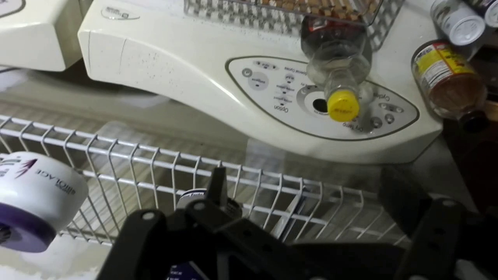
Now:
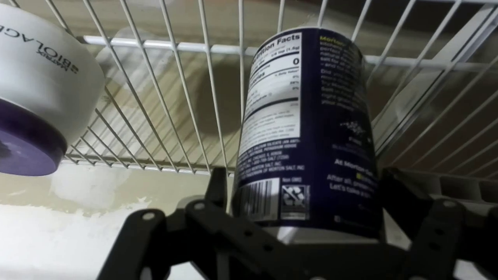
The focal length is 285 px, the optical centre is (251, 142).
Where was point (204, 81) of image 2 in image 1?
[152, 200]
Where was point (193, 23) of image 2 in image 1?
[147, 176]
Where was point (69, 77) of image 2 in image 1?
[69, 197]
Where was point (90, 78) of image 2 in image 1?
[80, 194]
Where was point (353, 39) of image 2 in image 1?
[233, 197]
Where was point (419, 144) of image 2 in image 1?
hidden
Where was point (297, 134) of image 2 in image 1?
hidden
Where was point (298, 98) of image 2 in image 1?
hidden
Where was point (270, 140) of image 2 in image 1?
hidden
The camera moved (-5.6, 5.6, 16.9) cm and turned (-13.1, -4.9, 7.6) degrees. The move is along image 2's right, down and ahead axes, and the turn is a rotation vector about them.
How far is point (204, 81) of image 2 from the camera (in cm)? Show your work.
Match in image 1: (152, 200)
Lens distortion: small
With the camera's turn undone = (152, 200) rotated by (13.1, 4.9, -7.6) degrees = (184, 144)
Parallax in y = 144 - 81 = 63 px
Pixels from centre = 144 - 142 = 2 px
Depth = (focal length * move down - pixels from centre * move ahead) / parallax = (285 * 5.6 - 2 * 16.9) / 63 = (1596 - 33.8) / 63 = 1562.2 / 63 = 24.8 cm
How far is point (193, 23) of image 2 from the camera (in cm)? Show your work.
Match in image 1: (147, 176)
Lens distortion: small
With the camera's turn undone = (147, 176) rotated by (13.1, 4.9, -7.6) degrees = (175, 122)
Parallax in y = 122 - 23 = 99 px
Pixels from centre = 122 - 142 = -20 px
Depth = (focal length * move down - pixels from centre * move ahead) / parallax = (285 * 5.6 - (-20) * 16.9) / 99 = (1596 - (-338)) / 99 = 1934 / 99 = 19.5 cm
